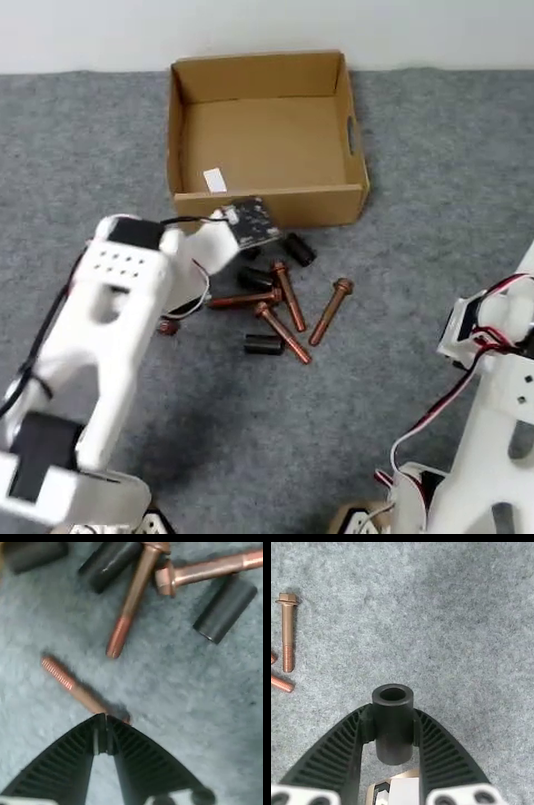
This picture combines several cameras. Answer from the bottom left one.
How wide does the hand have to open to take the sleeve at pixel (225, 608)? 0.7 in
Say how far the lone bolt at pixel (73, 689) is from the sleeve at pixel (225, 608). 4.1 in
